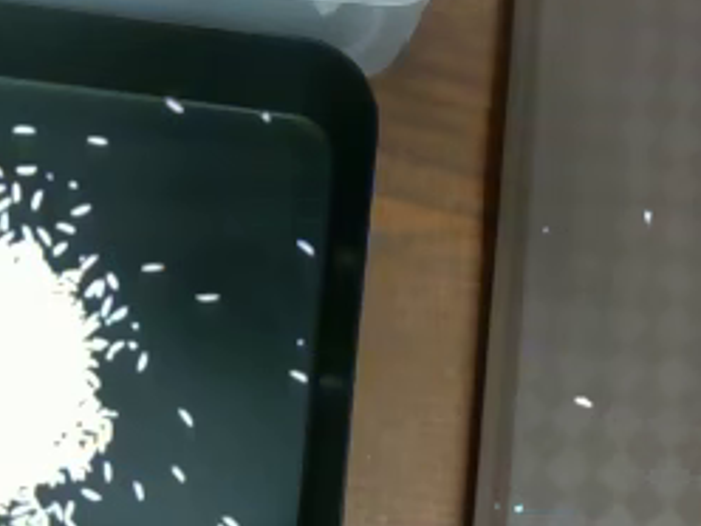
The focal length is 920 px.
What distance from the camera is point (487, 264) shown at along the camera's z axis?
12.67 inches

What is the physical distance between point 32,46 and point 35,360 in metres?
0.10

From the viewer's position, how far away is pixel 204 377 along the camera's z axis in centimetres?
29.9

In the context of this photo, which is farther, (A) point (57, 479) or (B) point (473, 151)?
(B) point (473, 151)

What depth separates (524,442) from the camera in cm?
30.7

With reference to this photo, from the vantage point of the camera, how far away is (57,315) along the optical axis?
0.30 meters

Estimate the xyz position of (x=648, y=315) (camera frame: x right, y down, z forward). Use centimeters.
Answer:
(10.5, 1.9, 32.2)

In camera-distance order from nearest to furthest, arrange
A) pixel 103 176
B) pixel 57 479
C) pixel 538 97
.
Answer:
1. pixel 57 479
2. pixel 103 176
3. pixel 538 97

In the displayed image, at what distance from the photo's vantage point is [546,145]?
1.088ft

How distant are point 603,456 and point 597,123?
0.392ft

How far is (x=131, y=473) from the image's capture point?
290mm

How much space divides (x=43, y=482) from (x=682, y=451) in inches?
8.36

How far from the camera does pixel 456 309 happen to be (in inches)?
12.49

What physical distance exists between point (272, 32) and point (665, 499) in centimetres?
20.2

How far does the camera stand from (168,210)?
310mm

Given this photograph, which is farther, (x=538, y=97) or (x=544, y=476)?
(x=538, y=97)

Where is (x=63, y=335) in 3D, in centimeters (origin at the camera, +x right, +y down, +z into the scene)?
(-9.3, 2.3, 29.6)

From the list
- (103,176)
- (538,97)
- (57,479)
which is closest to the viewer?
(57,479)

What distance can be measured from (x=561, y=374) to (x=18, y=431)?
180 mm

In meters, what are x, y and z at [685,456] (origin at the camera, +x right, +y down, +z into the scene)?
(0.115, 0.067, 0.313)

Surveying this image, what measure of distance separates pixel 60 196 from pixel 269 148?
0.236 ft

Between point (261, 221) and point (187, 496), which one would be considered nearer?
point (187, 496)

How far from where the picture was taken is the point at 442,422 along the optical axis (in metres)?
0.31
